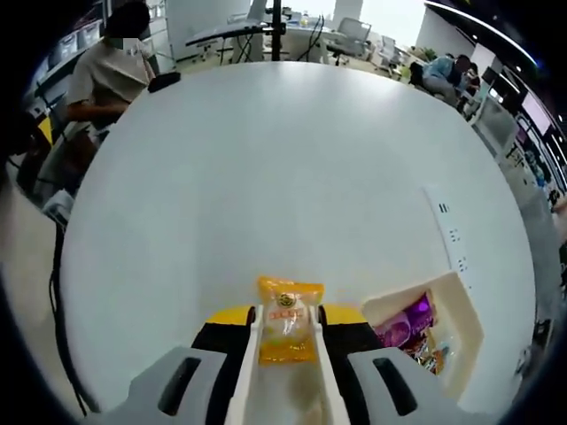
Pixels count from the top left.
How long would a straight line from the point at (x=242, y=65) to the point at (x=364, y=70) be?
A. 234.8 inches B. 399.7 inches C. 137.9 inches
C. 137.9 inches
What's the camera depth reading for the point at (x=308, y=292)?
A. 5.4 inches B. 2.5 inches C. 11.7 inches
A. 5.4 inches
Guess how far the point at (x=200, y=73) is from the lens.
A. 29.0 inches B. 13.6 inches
B. 13.6 inches
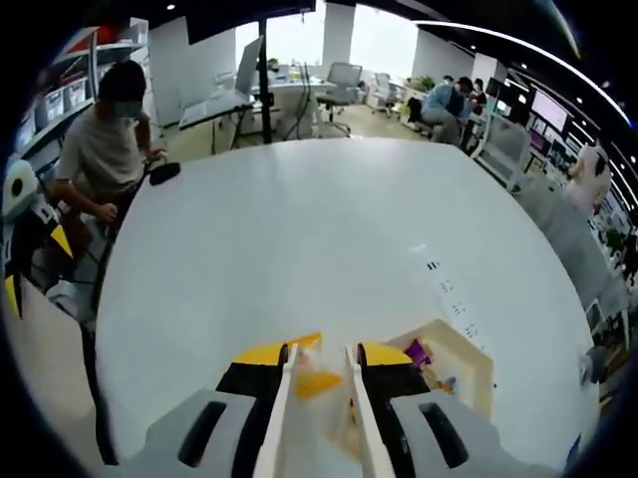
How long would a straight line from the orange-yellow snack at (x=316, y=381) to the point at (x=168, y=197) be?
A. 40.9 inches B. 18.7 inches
B. 18.7 inches
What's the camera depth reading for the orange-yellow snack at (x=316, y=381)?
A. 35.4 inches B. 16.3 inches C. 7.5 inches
C. 7.5 inches
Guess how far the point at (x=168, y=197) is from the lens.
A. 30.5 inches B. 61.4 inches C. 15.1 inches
C. 15.1 inches
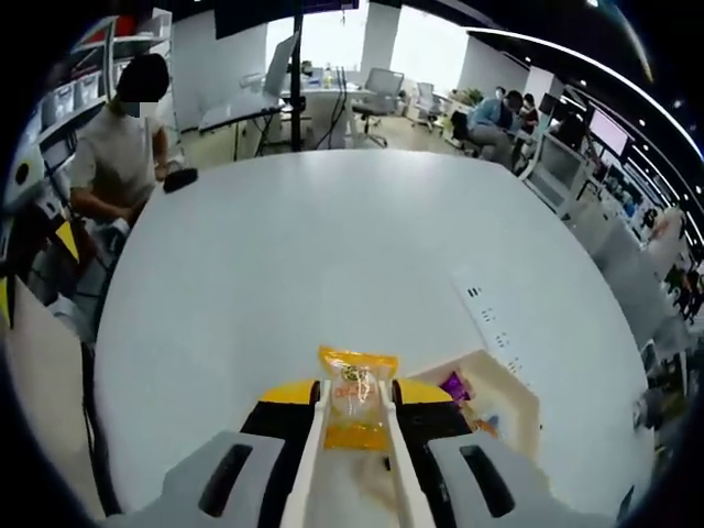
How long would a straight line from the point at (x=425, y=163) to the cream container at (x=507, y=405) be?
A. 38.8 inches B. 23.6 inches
B. 23.6 inches
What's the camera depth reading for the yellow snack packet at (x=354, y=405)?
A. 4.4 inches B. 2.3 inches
A. 4.4 inches
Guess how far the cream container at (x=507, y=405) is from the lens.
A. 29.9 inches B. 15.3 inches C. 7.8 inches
C. 7.8 inches
